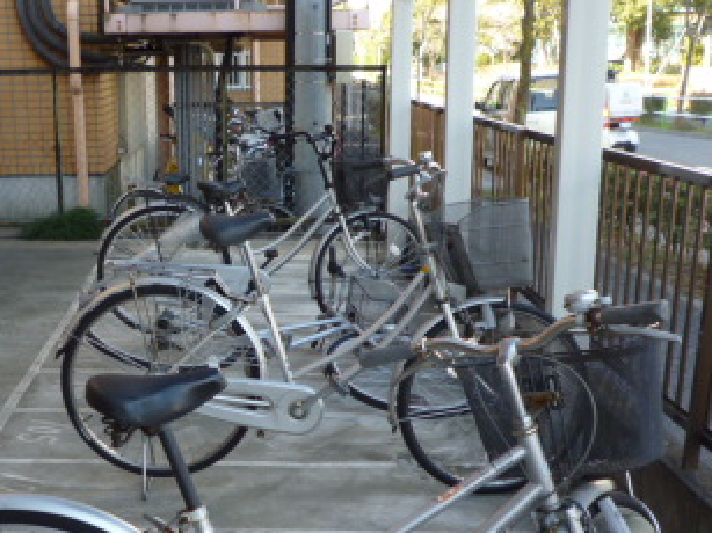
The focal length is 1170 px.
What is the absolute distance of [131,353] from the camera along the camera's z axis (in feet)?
16.1

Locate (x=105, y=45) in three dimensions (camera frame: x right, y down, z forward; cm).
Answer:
(-270, -238, 1265)

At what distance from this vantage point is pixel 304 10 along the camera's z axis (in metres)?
11.7

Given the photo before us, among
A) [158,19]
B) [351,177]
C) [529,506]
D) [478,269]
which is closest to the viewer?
[529,506]

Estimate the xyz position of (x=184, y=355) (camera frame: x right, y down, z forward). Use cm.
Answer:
(-68, 35, 459)

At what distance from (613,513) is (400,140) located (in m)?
7.87

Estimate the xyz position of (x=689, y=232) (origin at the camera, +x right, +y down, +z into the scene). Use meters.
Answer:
(1.14, -0.11, 4.19)

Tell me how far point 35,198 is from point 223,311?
7586 mm

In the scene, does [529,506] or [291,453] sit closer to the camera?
[529,506]

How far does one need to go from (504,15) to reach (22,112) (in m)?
36.6

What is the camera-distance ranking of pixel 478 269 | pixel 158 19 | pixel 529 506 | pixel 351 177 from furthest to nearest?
pixel 158 19, pixel 351 177, pixel 478 269, pixel 529 506

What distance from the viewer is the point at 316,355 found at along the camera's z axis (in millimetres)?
5165

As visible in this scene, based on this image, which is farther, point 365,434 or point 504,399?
point 365,434

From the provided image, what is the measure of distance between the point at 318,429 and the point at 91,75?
7629 millimetres

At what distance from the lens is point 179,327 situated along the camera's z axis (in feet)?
15.3

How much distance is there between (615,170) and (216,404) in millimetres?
1864

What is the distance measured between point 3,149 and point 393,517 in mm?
8461

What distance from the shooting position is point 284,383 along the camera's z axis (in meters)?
4.35

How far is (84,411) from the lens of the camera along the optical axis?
15.5 feet

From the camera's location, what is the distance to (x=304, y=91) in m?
11.6

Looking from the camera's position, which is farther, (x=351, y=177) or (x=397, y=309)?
(x=351, y=177)

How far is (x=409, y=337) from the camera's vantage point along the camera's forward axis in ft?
15.8

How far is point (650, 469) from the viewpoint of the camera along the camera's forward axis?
393cm
